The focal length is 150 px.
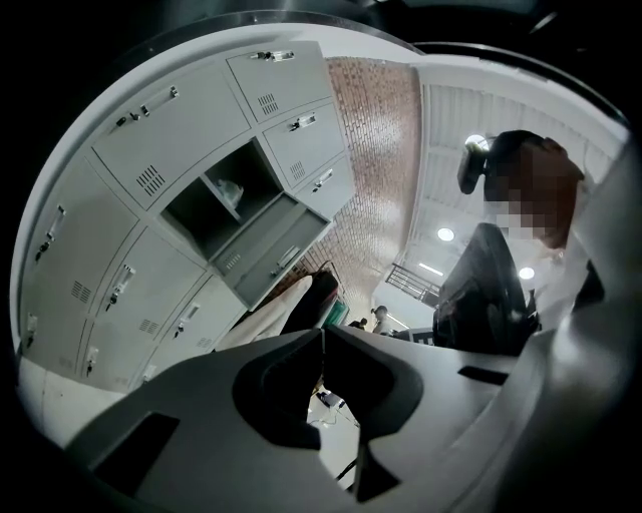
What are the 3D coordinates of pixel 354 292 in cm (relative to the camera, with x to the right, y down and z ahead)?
(69.9, 80.4, 320.9)

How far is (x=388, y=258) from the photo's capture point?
414.2 centimetres

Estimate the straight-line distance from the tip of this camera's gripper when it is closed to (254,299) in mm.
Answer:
431

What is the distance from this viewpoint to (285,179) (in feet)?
1.955

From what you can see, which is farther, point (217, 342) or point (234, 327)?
point (234, 327)

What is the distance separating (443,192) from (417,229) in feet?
5.404

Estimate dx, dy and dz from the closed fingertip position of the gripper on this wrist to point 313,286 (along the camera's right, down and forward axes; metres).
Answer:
(-0.091, 0.229, 1.257)

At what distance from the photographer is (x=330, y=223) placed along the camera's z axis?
1.839 ft

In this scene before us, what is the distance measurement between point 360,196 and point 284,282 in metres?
1.387

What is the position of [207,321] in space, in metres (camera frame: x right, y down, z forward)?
(-0.536, 0.307, 0.572)

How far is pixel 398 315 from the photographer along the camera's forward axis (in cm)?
434.2

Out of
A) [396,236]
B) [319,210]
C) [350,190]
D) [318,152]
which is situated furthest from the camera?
[396,236]

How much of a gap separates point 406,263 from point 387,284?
5.235ft

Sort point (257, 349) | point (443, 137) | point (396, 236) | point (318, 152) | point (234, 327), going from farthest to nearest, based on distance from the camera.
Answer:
point (396, 236)
point (443, 137)
point (234, 327)
point (318, 152)
point (257, 349)

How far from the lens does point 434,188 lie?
3325 mm

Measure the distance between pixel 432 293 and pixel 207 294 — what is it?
5646 mm

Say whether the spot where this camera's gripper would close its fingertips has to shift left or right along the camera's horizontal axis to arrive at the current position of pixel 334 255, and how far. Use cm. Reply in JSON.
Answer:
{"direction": "right", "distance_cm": 15.0}

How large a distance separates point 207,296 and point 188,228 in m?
0.357

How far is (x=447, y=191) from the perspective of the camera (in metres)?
3.106

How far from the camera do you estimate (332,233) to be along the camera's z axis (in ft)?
5.700

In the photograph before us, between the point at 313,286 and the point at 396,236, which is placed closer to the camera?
the point at 313,286

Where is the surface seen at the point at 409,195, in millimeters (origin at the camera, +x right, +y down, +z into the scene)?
(2221, -1521, 3406)

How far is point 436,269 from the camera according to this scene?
4962 mm

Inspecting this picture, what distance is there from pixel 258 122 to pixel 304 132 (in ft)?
0.698

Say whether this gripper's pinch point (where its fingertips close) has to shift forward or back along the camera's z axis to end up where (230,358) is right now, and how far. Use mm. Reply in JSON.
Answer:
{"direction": "back", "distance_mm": 52}

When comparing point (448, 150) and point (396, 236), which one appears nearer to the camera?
point (448, 150)

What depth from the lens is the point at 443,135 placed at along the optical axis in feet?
7.230
